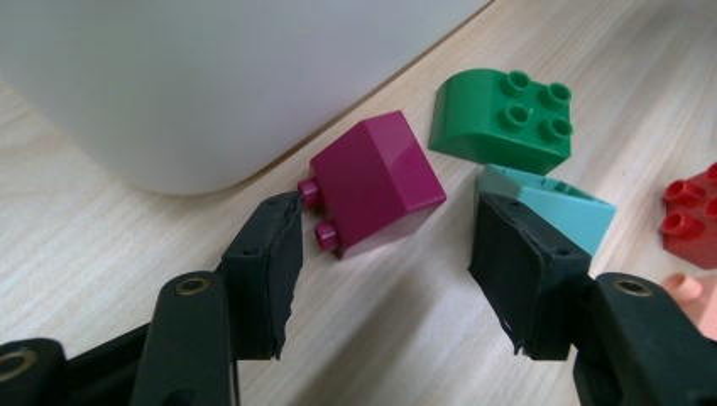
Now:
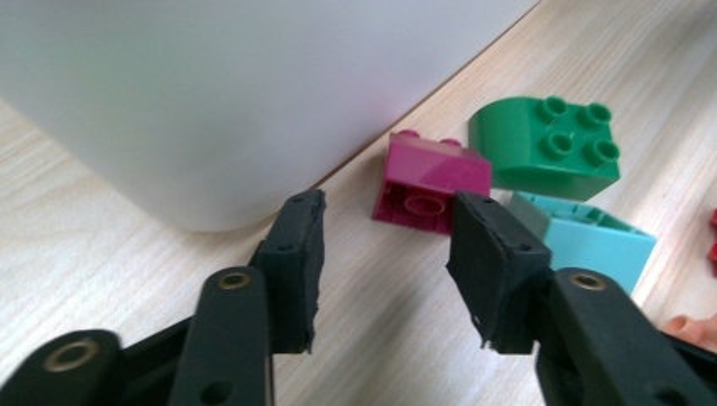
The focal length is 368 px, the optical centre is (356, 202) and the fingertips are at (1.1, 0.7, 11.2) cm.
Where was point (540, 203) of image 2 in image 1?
[511, 175]
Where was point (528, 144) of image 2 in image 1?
[488, 113]
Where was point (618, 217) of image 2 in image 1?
[582, 190]
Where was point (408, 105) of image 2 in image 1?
[380, 80]
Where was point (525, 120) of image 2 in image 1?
[488, 91]
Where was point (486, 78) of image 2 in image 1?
[461, 55]
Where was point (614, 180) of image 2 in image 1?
[567, 155]
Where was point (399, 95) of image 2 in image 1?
[369, 71]
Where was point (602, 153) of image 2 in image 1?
[557, 129]
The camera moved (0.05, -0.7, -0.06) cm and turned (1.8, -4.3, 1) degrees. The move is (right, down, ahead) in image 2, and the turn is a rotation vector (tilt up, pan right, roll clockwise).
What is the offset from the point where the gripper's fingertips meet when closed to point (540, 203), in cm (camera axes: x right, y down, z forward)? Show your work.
In image 1: (511, 175)
Lens distortion: small
With the camera's turn undone = (511, 175) rotated by (-1.8, 4.3, -1) degrees = (544, 183)
Parallax in y = 183 - 203 = -20 px
Pixels from centre = 183 - 202 = -19 px
Depth = (focal length * move down - pixels from centre * move ahead) / parallax = (368 * (-0.7) - (-19) * (-0.06)) / (-20) = (-257.6 - 1.14) / (-20) = -258.74 / (-20) = 12.9 cm
Right of the camera = (x - centre x) * depth / focal length = (540 - 356) * 12.9 / 368 = 6.5 cm
Down from the camera = (y - centre y) * depth / focal length = (203 - 202) * 12.9 / 368 = 0.0 cm
Offset = (right, down, depth) - fingertips = (6.5, 0.0, 12.9) - (1.1, 0.7, 11.2) = (5.4, -0.7, 1.7) cm
Between the fingers? no
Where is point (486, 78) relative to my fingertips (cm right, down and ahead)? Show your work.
In image 1: (461, 55)
Lens distortion: small
With the camera's turn undone = (461, 55) rotated by (-1.8, 4.3, -1) degrees = (488, 63)
Parallax in y = 63 - 78 = -15 px
Pixels from centre = 63 - 202 = -139 px
Depth = (focal length * move down - pixels from centre * move ahead) / parallax = (368 * (-0.7) - (-139) * (-0.06)) / (-15) = (-257.6 - 8.34) / (-15) = -265.94 / (-15) = 17.7 cm
Right of the camera = (x - centre x) * depth / focal length = (486 - 356) * 17.7 / 368 = 6.3 cm
Down from the camera = (y - centre y) * depth / focal length = (78 - 202) * 17.7 / 368 = -6.0 cm
Offset = (right, down, depth) - fingertips = (6.3, -6.0, 17.7) - (1.1, 0.7, 11.2) = (5.2, -6.7, 6.5) cm
Between the fingers? no
